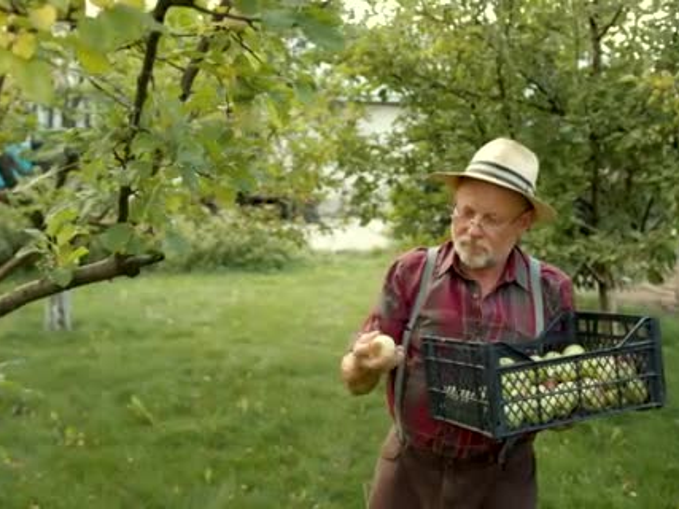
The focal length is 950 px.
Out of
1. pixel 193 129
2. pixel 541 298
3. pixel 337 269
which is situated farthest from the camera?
pixel 337 269

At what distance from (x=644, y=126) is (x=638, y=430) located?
6.34 ft

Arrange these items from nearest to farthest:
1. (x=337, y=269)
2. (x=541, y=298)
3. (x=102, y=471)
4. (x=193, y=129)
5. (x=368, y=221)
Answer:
1. (x=193, y=129)
2. (x=541, y=298)
3. (x=102, y=471)
4. (x=368, y=221)
5. (x=337, y=269)

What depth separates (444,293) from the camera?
2.77 metres

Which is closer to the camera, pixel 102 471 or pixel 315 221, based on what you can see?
pixel 102 471

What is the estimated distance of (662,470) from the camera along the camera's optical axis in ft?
17.2

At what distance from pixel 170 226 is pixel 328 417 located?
414cm

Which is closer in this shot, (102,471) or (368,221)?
(102,471)

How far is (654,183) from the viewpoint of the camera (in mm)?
5208

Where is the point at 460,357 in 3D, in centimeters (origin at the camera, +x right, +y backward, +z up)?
(31, -242, -26)

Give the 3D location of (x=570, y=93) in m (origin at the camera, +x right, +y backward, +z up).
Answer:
(1.26, -5.27, 0.89)

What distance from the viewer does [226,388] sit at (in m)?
6.93

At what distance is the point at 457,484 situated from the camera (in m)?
2.74

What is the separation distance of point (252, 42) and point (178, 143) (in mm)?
333

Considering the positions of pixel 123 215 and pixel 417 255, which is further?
pixel 417 255

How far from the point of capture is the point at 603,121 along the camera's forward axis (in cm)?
514

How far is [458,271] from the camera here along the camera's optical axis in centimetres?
280

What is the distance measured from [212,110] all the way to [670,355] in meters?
6.23

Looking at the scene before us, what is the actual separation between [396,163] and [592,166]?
1.23 m

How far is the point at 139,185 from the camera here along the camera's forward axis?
6.98 ft

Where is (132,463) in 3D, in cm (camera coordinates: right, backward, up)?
(-117, -532, -118)

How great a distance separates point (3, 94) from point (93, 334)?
4.31 metres

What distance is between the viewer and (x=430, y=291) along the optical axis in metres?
2.79
